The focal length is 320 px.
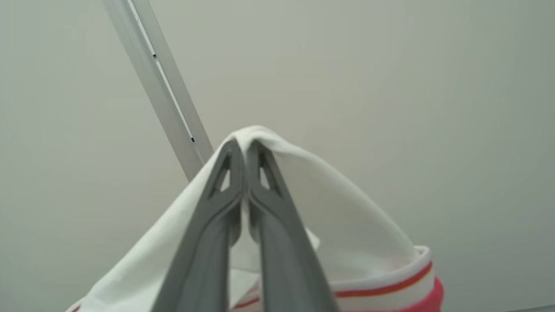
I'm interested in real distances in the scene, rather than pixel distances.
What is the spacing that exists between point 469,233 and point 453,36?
0.343 m

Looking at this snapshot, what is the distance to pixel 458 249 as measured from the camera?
63.8 centimetres

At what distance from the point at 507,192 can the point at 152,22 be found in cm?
66.8

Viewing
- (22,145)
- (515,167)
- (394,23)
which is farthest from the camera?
(22,145)

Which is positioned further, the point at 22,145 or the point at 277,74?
the point at 22,145

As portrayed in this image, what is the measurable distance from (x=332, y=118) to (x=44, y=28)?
0.578 metres

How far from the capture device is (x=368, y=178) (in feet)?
1.983

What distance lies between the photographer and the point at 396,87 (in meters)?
0.539

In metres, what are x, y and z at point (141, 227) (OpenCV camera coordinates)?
(-0.303, 0.161, 0.709)

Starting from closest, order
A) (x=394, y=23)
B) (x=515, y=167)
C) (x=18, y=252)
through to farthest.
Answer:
(x=394, y=23) → (x=515, y=167) → (x=18, y=252)

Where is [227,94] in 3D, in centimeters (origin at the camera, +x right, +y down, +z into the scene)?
(-8.8, -11.1, 57.1)

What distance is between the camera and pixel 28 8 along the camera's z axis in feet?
1.779

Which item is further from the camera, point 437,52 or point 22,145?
point 22,145

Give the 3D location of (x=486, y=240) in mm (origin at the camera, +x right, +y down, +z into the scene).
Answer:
(361, 145, 625)

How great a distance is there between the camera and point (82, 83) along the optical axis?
0.592 m

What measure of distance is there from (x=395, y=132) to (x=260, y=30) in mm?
282

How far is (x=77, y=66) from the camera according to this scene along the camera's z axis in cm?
57.9

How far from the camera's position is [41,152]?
665 mm

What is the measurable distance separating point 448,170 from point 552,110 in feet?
0.560

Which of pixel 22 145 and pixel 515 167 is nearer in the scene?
pixel 515 167

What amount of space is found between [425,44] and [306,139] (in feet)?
0.777

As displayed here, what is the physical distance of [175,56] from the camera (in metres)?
0.554

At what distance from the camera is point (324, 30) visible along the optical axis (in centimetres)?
51.5
